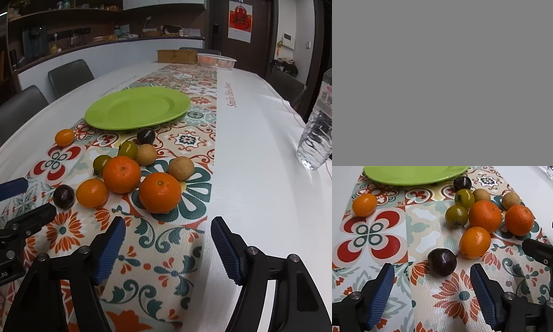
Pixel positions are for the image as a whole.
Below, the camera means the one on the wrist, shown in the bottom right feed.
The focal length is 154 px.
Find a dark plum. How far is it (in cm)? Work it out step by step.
Pixel: (442, 262)
Edge pixels: (428, 262), (457, 262)
Size in pixels = 457 − 428 = 29 px
Actual size ≈ 2.7 cm
Depth = focal length × actual size / size in pixels = 154 × 2.7 / 29 = 14.3 cm
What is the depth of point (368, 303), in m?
0.070
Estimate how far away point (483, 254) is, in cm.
15.2
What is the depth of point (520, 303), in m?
0.064
